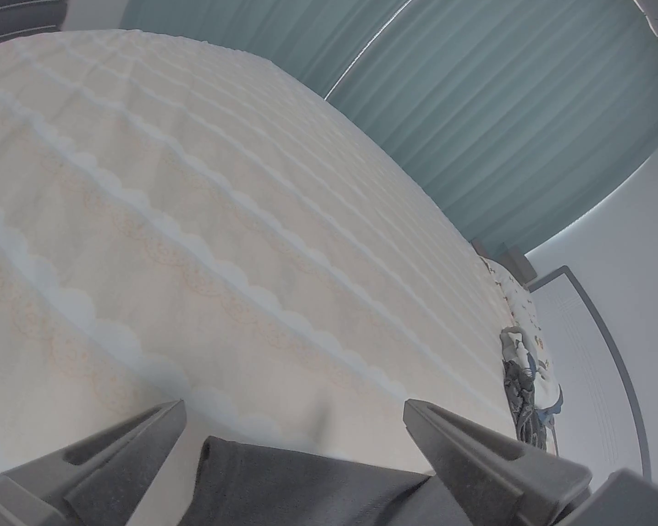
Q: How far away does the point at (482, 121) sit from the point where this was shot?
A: The range from the camera to the point at (482, 121) is 46.9 inches.
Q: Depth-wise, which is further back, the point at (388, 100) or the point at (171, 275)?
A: Of the pair the point at (388, 100) and the point at (171, 275), the one farther out is the point at (388, 100).
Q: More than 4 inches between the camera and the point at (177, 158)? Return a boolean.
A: true
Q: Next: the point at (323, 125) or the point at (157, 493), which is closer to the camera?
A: The nearer to the camera, of the point at (323, 125) and the point at (157, 493), is the point at (157, 493).
